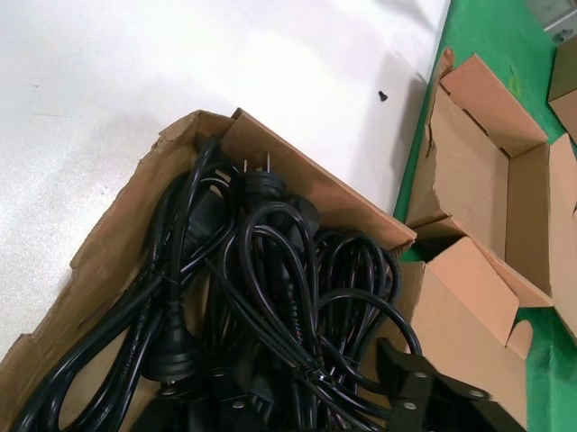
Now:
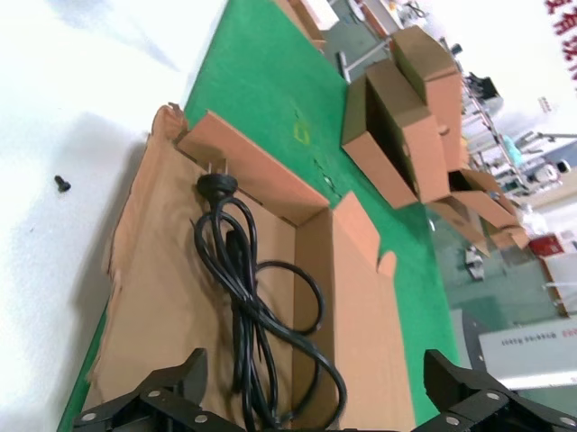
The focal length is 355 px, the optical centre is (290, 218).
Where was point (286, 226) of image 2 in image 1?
[502, 156]
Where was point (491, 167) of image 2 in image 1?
out of view
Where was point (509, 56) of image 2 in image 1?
out of view
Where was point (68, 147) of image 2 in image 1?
[382, 75]
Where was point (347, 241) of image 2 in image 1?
[556, 176]
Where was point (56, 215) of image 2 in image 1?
[380, 114]
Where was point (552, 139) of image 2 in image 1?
out of view
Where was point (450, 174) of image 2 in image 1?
out of view
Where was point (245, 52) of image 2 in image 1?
[474, 14]
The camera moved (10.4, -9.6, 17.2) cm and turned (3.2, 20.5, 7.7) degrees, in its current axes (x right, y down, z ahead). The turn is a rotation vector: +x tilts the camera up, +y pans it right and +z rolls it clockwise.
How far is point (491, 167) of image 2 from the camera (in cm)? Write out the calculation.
Match in image 1: out of view, so can't triangulate
Depth ≈ 502.3 cm
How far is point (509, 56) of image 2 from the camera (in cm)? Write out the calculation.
Match in image 1: out of view, so can't triangulate
Depth ≈ 420.1 cm
